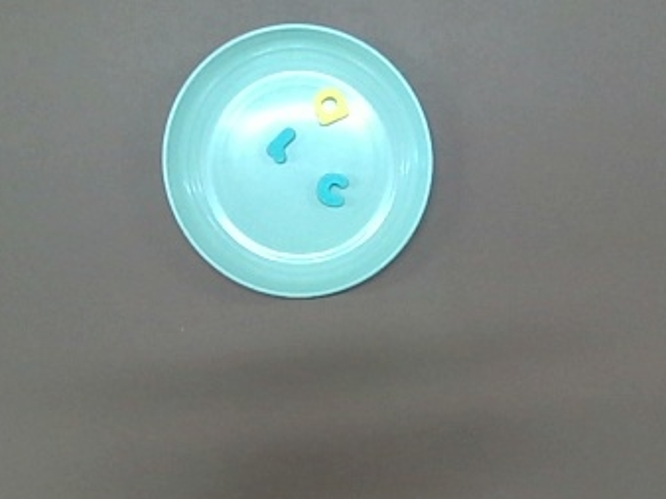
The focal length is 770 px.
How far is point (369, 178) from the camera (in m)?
0.581
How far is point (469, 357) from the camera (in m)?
0.617
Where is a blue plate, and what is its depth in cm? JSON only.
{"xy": [296, 196], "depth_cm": 58.1}
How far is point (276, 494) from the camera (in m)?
0.628
